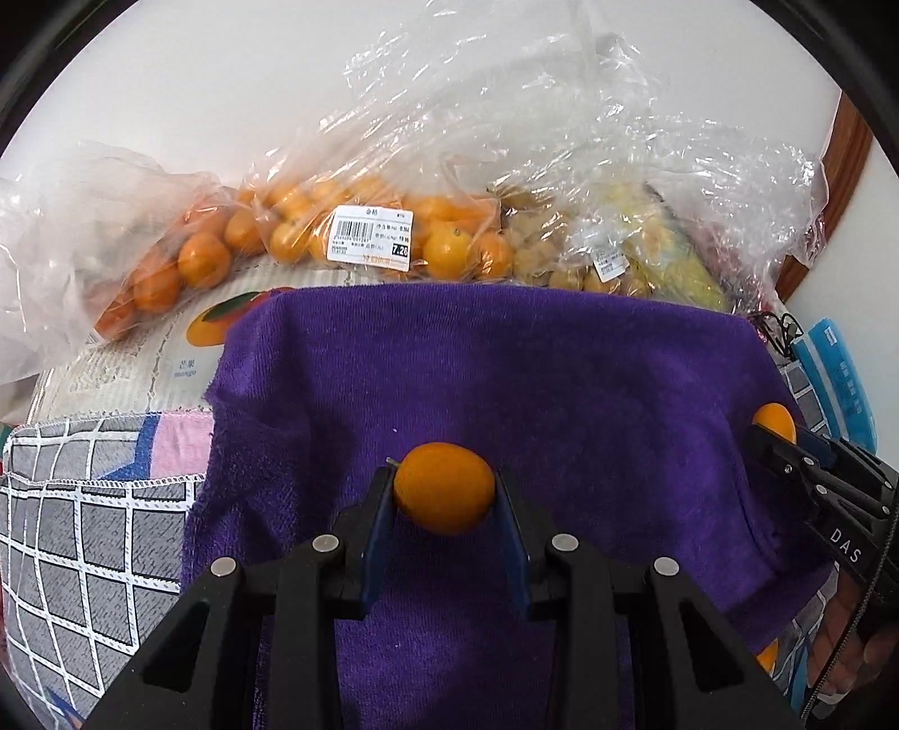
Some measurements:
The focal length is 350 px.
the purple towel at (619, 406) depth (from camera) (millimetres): 169
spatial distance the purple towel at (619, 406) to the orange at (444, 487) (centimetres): 11.8
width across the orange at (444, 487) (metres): 0.031
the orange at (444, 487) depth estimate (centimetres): 10.0
